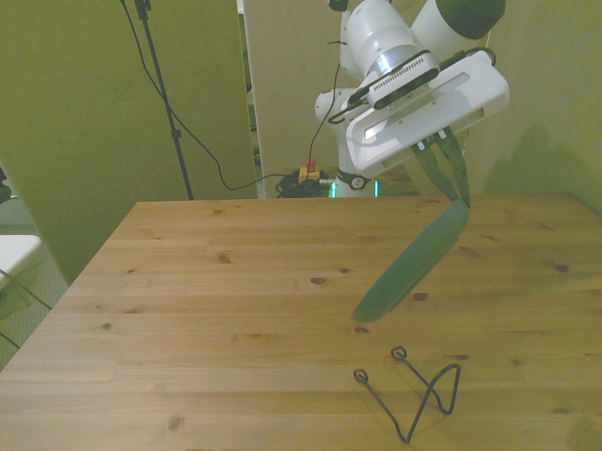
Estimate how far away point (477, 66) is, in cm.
42.7
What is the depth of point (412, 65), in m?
0.450
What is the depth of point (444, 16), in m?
0.474
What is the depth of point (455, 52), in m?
0.503
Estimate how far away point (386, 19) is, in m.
0.488
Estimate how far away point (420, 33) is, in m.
0.508
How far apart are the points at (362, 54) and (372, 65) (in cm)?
3.1
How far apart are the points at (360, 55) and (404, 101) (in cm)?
10.1
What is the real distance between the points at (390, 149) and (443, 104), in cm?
8.0
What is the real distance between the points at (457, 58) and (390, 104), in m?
0.098
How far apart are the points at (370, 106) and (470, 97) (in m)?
0.122
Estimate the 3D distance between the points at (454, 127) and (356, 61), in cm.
17.4
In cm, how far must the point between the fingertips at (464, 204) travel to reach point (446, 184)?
3.0
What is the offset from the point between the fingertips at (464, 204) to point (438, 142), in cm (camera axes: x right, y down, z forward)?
-2.0, -7.6, 2.3
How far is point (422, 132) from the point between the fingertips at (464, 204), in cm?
10.2
